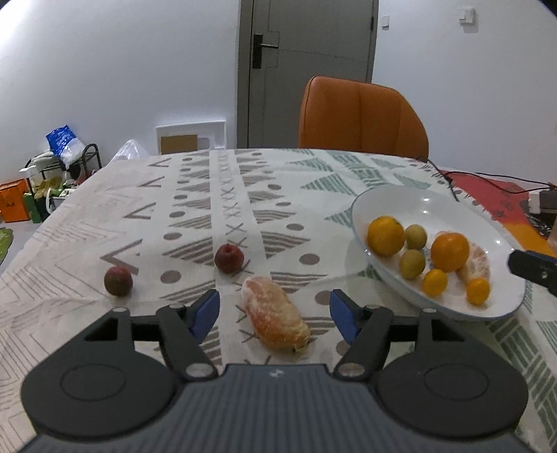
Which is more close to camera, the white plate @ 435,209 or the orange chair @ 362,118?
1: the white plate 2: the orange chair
1
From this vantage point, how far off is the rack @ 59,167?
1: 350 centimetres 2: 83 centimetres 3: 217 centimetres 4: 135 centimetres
4
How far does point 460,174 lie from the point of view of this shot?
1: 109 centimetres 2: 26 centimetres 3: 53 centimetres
3
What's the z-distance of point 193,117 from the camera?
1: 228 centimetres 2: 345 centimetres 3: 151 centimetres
3
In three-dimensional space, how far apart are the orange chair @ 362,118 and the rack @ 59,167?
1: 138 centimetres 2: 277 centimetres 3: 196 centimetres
3
